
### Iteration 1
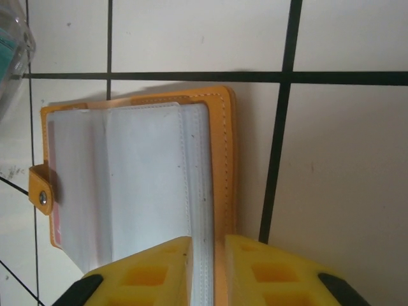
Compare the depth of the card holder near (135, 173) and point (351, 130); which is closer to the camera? point (351, 130)
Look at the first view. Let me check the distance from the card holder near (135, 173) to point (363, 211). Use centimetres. about 9.2 cm

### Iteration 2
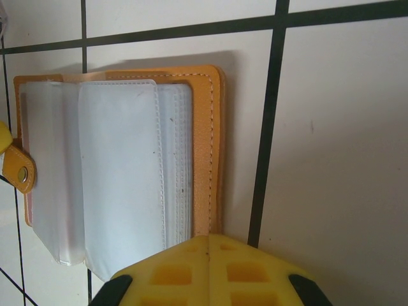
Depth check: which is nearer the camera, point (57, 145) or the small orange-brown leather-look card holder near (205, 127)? the small orange-brown leather-look card holder near (205, 127)
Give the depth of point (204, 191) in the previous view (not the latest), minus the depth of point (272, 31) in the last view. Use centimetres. 2.4 cm
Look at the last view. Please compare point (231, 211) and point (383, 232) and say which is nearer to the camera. point (383, 232)
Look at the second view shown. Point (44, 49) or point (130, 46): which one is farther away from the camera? point (44, 49)
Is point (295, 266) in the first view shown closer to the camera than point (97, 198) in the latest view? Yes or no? yes
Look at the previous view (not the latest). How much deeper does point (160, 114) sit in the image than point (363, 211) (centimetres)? about 2.5 cm
